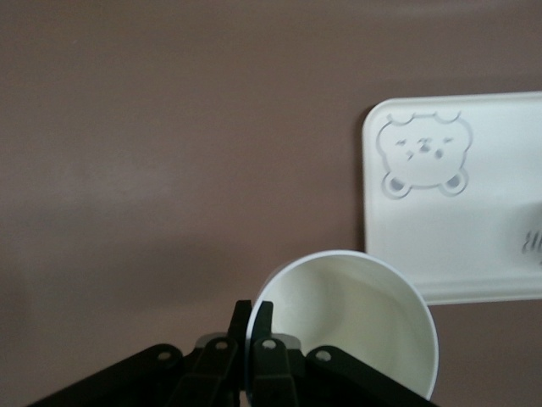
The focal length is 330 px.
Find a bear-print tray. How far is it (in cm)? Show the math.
Pixel: (452, 163)
Edges: (451, 97), (456, 302)
Apparent span = √((456 − 451)² + (302 − 97)²) = 205 px
Actual span ≈ 22.4 cm
Depth = focal length × actual span / apparent span = 330 × 22.4 / 205 = 36.1 cm
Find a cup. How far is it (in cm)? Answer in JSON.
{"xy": [345, 300], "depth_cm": 20.5}
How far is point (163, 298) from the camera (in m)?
0.365
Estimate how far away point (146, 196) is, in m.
0.355
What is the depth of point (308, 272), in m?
0.210
